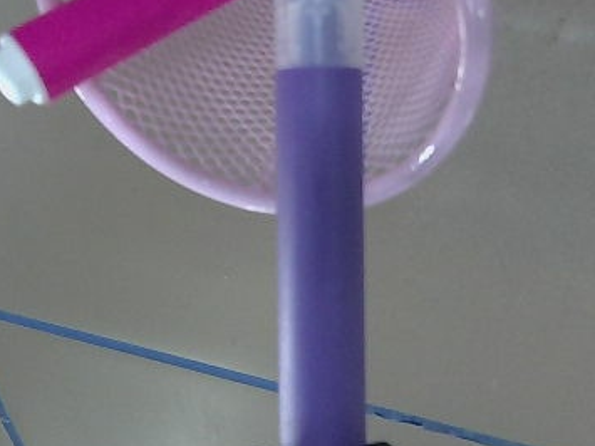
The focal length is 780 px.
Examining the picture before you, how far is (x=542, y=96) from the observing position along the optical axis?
252mm

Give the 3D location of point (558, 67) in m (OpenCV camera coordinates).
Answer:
(0.081, -0.048, 0.243)

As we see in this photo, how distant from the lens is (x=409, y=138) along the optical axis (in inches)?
6.40

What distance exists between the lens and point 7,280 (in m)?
0.423

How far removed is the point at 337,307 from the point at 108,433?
1.426ft

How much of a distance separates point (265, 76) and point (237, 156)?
2.6 centimetres

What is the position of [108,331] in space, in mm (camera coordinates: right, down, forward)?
(-106, 60, 431)

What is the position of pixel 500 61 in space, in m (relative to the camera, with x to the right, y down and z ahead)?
(0.064, -0.051, 0.247)

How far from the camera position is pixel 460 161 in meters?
0.280

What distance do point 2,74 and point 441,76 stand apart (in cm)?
8.7

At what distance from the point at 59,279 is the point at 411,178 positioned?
0.292 metres

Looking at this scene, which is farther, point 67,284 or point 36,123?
point 67,284

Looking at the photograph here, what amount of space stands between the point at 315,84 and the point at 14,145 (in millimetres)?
248

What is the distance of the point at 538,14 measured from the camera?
0.233 meters

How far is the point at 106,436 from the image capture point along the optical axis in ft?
1.734

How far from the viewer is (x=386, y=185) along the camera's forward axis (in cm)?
16.2

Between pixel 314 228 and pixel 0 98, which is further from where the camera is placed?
pixel 0 98

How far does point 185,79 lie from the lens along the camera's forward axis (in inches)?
7.37

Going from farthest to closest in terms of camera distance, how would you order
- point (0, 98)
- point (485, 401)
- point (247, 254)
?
point (485, 401) > point (247, 254) > point (0, 98)

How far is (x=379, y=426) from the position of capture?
0.420 metres

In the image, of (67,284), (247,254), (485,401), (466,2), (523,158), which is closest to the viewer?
(466,2)

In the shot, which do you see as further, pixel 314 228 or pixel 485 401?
pixel 485 401

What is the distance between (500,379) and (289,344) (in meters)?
0.251
